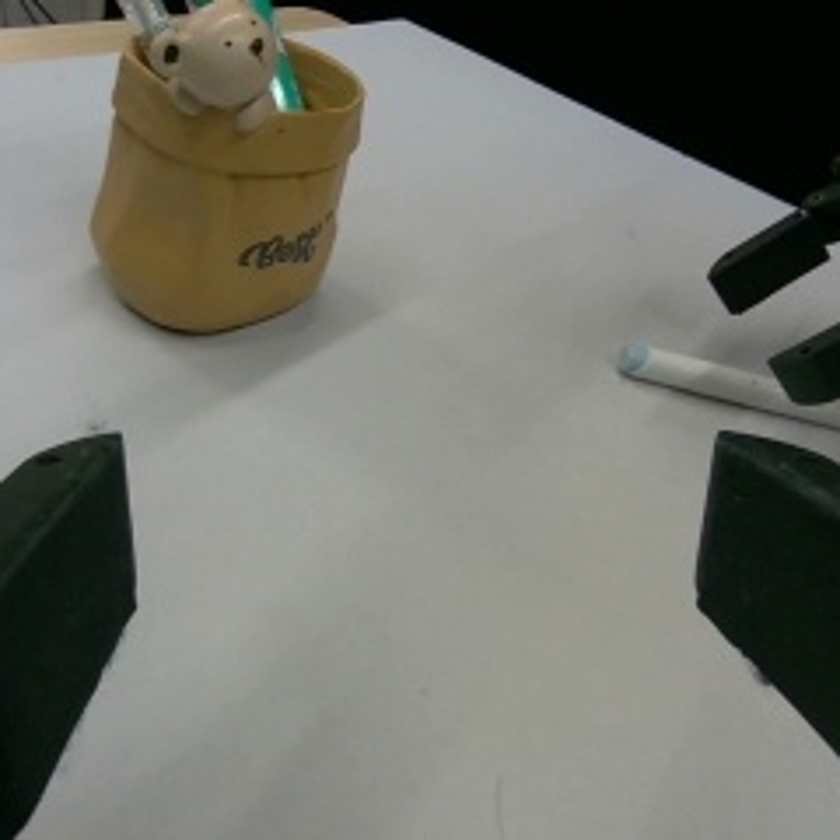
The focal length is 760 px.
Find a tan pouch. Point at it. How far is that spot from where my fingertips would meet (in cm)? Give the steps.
Where the fingertips would meet: pixel (421, 470), depth ≈ 11.4 cm
Tan pouch: pixel (215, 204), depth ≈ 22.7 cm
Ahead = object depth − fingertip depth = 22.7 − 11.4 = 11.3 cm
Right of the fingertips ≈ -5.2 cm
Down from the fingertips ≈ -7.2 cm
Straight-line distance = √(ahead² + right² + down²) = √(11.3² + (-5.2)² + (-7.2)²) = 14.4 cm
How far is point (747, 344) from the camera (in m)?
0.341
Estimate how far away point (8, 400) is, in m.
0.219
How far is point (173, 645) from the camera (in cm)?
17.5
